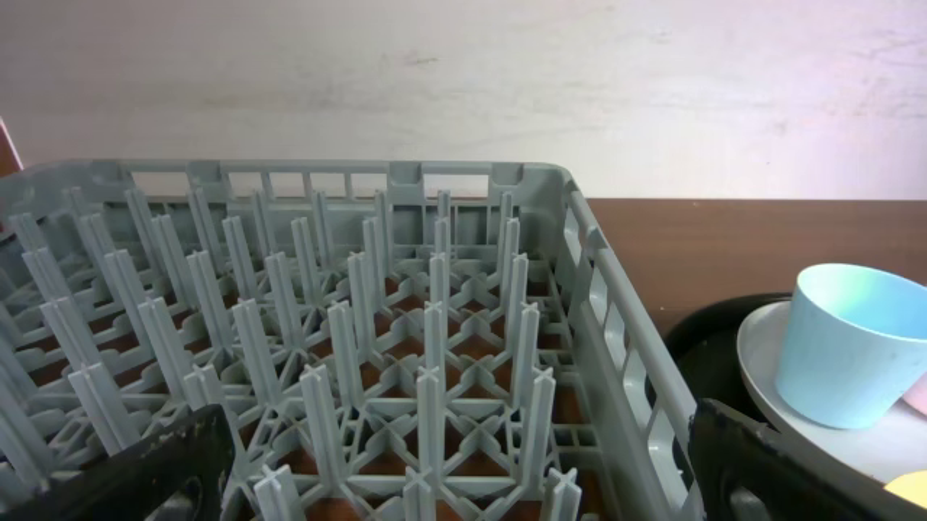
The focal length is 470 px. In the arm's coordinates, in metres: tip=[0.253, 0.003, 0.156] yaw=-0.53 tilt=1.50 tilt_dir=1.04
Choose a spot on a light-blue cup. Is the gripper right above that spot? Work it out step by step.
Light-blue cup: pixel (855, 345)
Going straight down, the gripper lands: below the image
Gap right in the image ≈ 0.228 m
Gap up in the image ≈ 0.144 m
Image right, in the arm's axes = (cos(yaw), sin(yaw)) = (cos(-0.53), sin(-0.53)) = (0.863, -0.506)
Image up, in the arm's axes = (-sin(yaw), cos(yaw)) = (0.506, 0.863)
Move = gap right × image right + gap up × image up = 0.228 × (0.863, -0.506) + 0.144 × (0.506, 0.863) = (0.270, 0.009) m
Goal = tip + move = (0.253, 0.003) + (0.270, 0.009) = (0.523, 0.012) m
Length of the move = √(0.270² + 0.009²) = 0.270 m
Lined up (within 0.02 m)? 0.270 ≥ 0.02, so no
